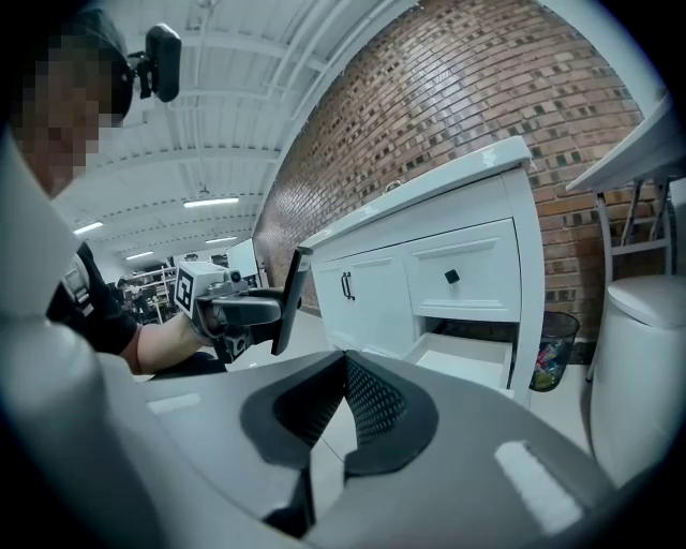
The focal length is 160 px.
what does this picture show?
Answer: It's a wide-angle gripper view of a person beside a white cabinet with an open drawer in a large brick-walled room.
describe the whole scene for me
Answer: A fisheye view looks past a gripper's jaws at a white cabinet with its lower drawer open, set against a brick wall. On the left, a person with a blurred face and dark clothing has another gripper device at their hand. A mesh wastebasket and a white lidded bin are on the right, and the room has a white ceiling with strip lights.
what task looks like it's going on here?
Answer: Someone seems to be using hand-held grippers to work with the drawers of a white cabinet.
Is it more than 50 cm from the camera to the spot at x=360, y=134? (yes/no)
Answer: yes
